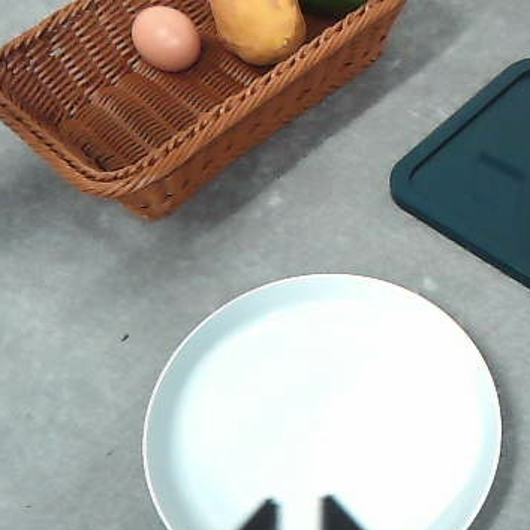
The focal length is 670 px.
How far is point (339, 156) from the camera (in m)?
0.47
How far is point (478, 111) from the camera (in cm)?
46.1
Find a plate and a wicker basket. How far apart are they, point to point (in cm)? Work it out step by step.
Plate: pixel (322, 385), depth ≈ 37.7 cm
Wicker basket: pixel (132, 133), depth ≈ 50.5 cm
Difference across the image ≈ 22.8 cm
Depth difference = 50.5 − 37.7 = 12.8 cm
Total distance = √(difference across the image² + depth difference²) = √(22.8² + 12.8²) = 26.1 cm
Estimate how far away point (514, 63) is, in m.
0.48
